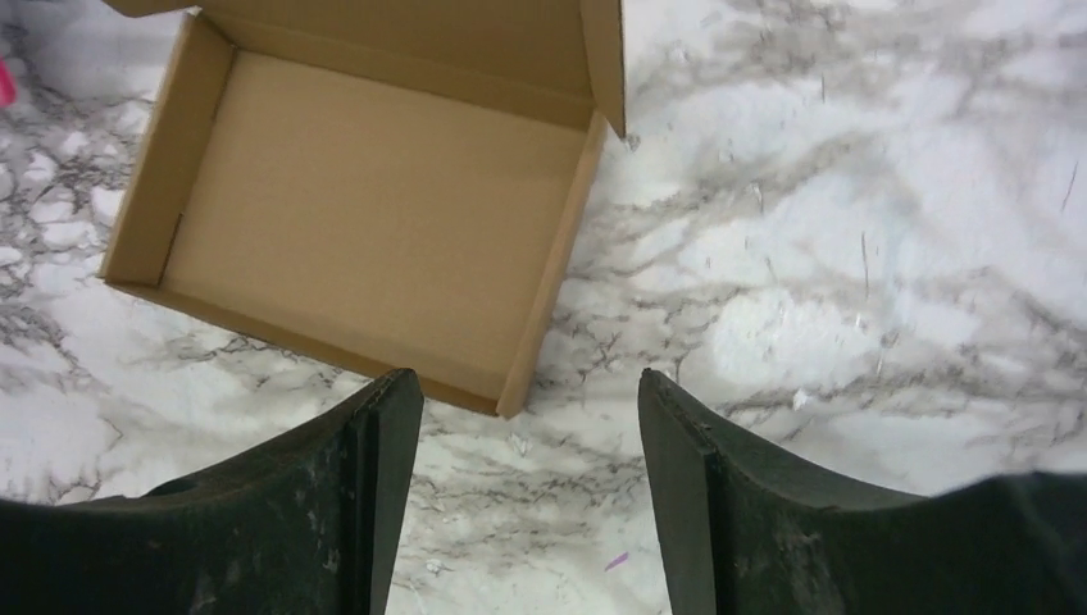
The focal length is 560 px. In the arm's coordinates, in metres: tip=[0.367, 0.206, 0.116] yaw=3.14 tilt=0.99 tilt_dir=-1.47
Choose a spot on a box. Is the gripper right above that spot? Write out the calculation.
Box: at (349, 221)
Going straight down, the gripper lands at: (572, 378)
Gap right in the image ≈ -0.107 m
Gap up in the image ≈ 0.076 m
Image right, in the arm's axes = (cos(yaw), sin(yaw)) = (cos(3.14), sin(3.14)) = (-1.000, 0.002)
Image up, in the arm's axes = (-sin(yaw), cos(yaw)) = (-0.002, -1.000)
Move = gap right * image right + gap up * image up = -0.107 * (-1.000, 0.002) + 0.076 * (-0.002, -1.000) = (0.107, -0.076) m
Target = tip + move = (0.367, 0.206) + (0.107, -0.076) = (0.474, 0.130) m
Length of the move = sqrt(0.107^2 + (-0.076)^2) = 0.131 m
Lined up (within 0.02 m)? 0.131 >= 0.02, so no
